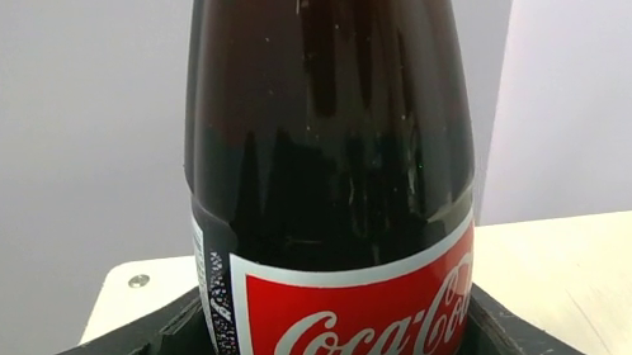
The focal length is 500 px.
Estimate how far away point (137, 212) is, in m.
0.53
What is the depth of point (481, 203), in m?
0.71
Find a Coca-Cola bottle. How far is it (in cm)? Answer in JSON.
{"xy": [330, 138], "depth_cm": 7.4}
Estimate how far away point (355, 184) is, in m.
0.08
